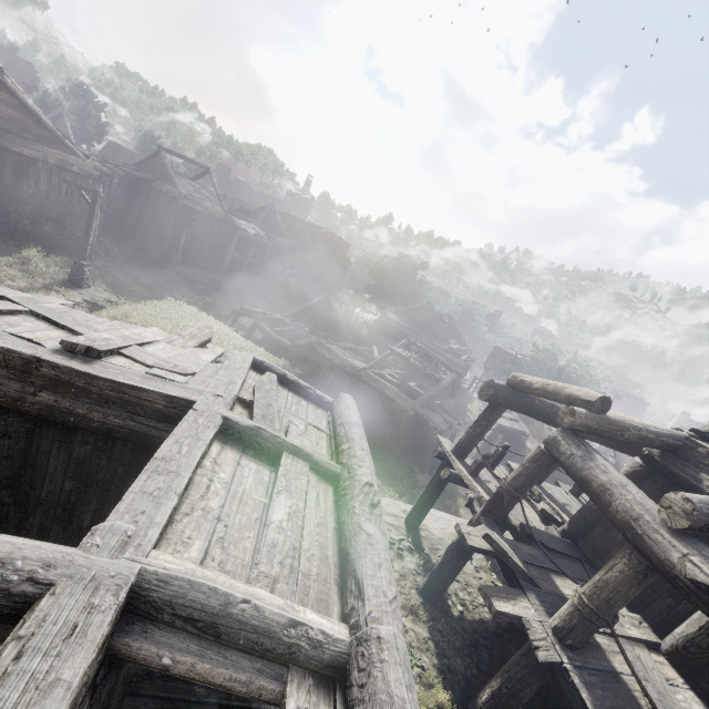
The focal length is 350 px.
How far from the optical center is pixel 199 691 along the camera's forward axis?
4.40m

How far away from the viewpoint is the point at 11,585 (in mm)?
2051

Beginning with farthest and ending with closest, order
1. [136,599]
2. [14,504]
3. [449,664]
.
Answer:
[449,664] → [14,504] → [136,599]

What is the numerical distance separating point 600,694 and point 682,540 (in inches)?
85.9

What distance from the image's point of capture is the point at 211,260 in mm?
36031

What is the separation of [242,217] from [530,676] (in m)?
41.1

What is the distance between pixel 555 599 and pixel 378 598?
425cm

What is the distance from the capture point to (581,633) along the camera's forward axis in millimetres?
4703

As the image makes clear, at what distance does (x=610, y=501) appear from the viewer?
4926mm

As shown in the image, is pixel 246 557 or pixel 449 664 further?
pixel 449 664

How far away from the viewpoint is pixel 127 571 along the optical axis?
2.31m

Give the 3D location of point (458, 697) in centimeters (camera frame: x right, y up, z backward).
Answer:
(180, -595, -615)

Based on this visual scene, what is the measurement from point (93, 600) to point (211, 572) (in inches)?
29.7

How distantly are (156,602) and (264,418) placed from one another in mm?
2787

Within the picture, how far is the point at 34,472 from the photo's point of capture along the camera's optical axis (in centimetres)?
460

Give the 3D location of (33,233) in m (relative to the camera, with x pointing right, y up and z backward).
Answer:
(-18.56, 7.02, -20.52)

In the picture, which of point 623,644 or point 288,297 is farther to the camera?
point 288,297

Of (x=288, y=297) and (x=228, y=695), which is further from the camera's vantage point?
(x=288, y=297)

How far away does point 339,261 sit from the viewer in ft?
183

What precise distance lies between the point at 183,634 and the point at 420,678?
5.77 metres

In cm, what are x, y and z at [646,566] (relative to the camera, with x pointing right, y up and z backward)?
(356, -259, -432)

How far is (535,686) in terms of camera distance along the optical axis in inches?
198

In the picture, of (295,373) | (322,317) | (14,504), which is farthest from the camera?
(322,317)
